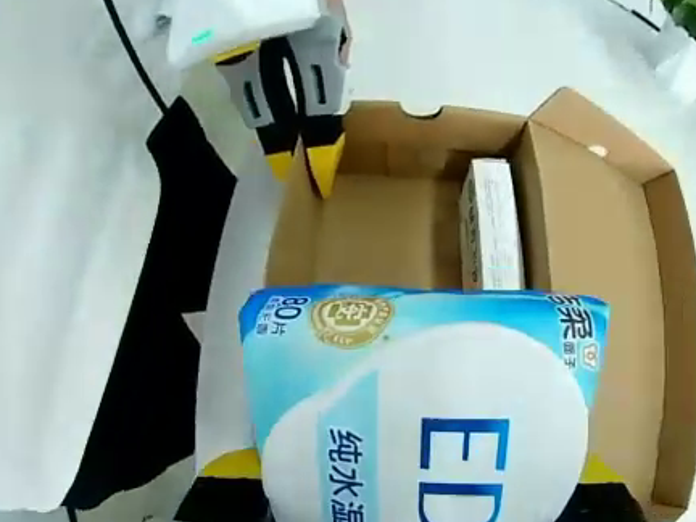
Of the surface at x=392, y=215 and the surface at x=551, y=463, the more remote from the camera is the surface at x=392, y=215.
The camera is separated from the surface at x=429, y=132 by 23 centimeters.
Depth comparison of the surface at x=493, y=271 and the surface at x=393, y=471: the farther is the surface at x=493, y=271.
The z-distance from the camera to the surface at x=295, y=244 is 23 centimeters.
